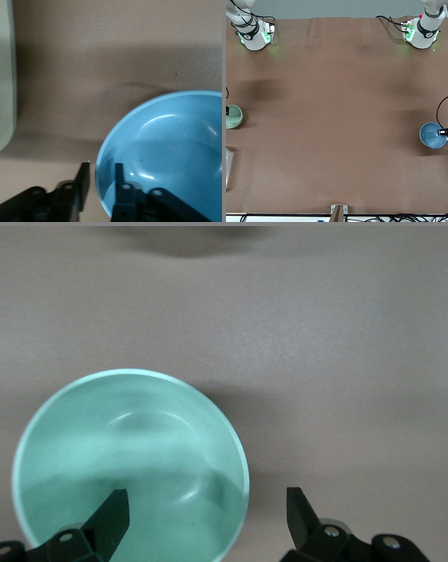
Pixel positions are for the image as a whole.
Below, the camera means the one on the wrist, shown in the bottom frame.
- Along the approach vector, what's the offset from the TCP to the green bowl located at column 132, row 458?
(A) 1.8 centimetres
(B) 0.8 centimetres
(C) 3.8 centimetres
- C
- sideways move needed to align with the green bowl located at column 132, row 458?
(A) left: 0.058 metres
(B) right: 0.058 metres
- A
